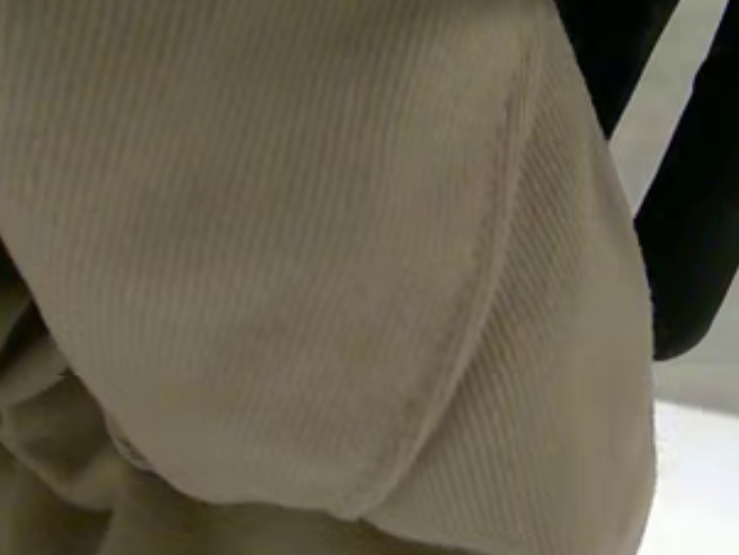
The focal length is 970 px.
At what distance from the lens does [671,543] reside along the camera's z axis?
0.292m

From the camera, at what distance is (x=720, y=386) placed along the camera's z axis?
0.502 m

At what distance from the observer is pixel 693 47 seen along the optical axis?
0.474 metres

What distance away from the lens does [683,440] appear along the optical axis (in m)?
0.428

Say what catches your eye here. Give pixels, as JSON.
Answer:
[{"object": "tan cloth", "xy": [271, 239]}]

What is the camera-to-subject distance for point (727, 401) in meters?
0.503

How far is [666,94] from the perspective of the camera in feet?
1.573
